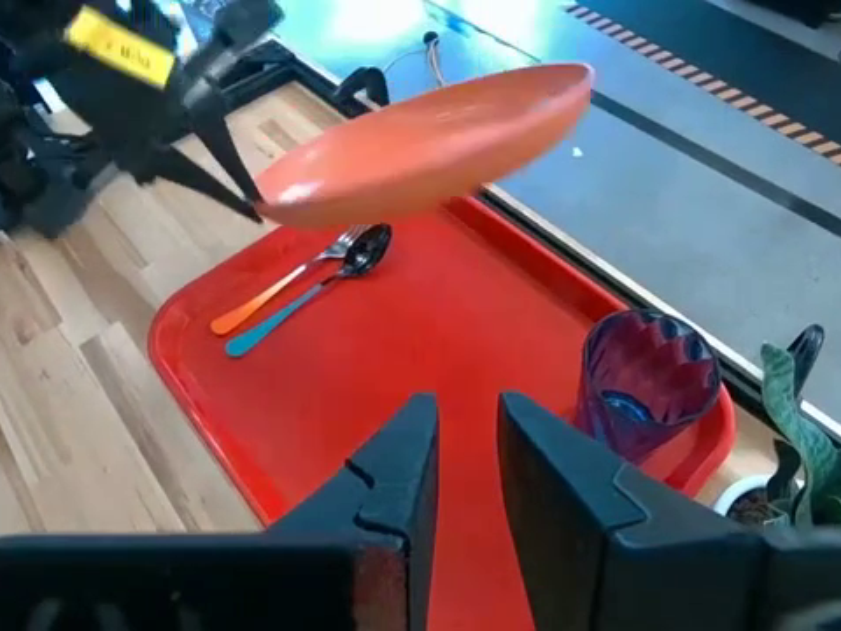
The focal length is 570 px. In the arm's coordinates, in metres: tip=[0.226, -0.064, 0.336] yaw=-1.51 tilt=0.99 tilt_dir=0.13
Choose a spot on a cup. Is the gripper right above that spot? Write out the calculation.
Cup: at (650, 367)
Going straight down, the gripper lands: below the picture
Error right in the picture ~ 0.137 m
Error up in the picture ~ 0.173 m
Picture right, in the arm's axes = (cos(yaw), sin(yaw)) = (cos(-1.51), sin(-1.51)) = (0.061, -0.998)
Picture up, in the arm's axes = (-sin(yaw), cos(yaw)) = (0.998, 0.061)
Move = error right * picture right + error up * picture up = 0.137 * (0.061, -0.998) + 0.173 * (0.998, 0.061) = (0.181, -0.126) m
New position = tip + move = (0.226, -0.064) + (0.181, -0.126) = (0.407, -0.190) m
Length of the move = sqrt(0.181**2 + (-0.126)**2) = 0.221 m
Lined up (within 0.02 m)? 0.221 >= 0.02, so no
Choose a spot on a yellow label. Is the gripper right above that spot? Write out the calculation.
Yellow label: at (125, 51)
Going straight down, the gripper lands: below the picture
Error right in the picture ~ -0.150 m
Error up in the picture ~ 0.200 m
Picture right, in the arm's axes = (cos(yaw), sin(yaw)) = (cos(-1.51), sin(-1.51)) = (0.061, -0.998)
Picture up, in the arm's axes = (-sin(yaw), cos(yaw)) = (0.998, 0.061)
Move = error right * picture right + error up * picture up = -0.150 * (0.061, -0.998) + 0.200 * (0.998, 0.061) = (0.190, 0.162) m
New position = tip + move = (0.226, -0.064) + (0.190, 0.162) = (0.416, 0.098) m
Length of the move = sqrt(0.190**2 + 0.162**2) = 0.250 m
Lined up (within 0.02 m)? 0.250 >= 0.02, so no
